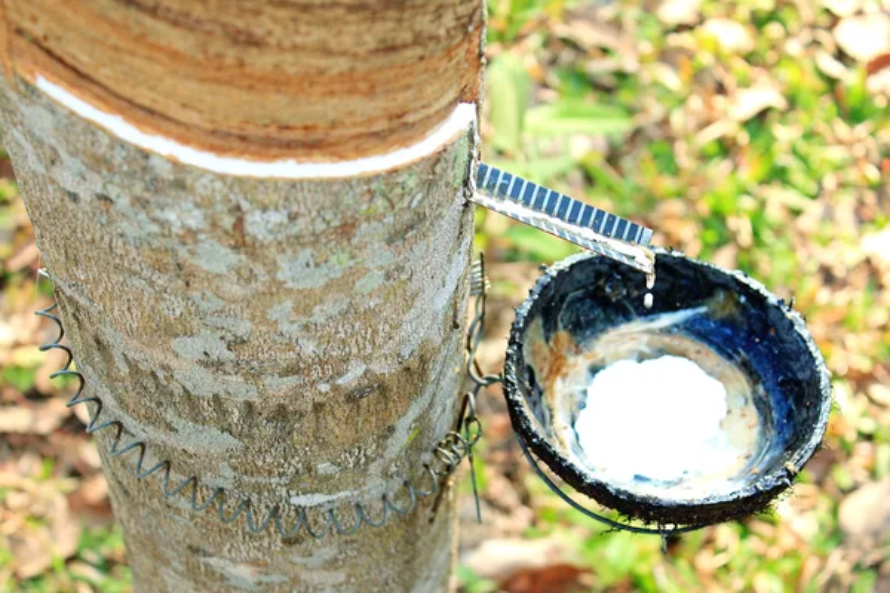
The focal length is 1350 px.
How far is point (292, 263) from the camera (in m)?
0.408
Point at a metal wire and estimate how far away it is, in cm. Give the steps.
Position in the image: (281, 515)
Edge pixels: (89, 430), (472, 470)
Apparent span = √((472 - 89)² + (470 - 430)²) = 385 px
Physical span ≈ 14.6 cm
Depth = focal length · physical span / apparent span = 1350 · 14.6 / 385 = 51.2 cm
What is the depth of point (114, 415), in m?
0.476
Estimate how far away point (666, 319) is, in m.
0.625
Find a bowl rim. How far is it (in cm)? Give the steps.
Position in the image: (653, 503)
Edge pixels: (505, 378), (804, 461)
Apparent span = √((804 - 505)² + (461 - 378)²) = 310 px
Physical span ≈ 11.5 cm
Depth = focal length · physical span / apparent span = 1350 · 11.5 / 310 = 50.1 cm
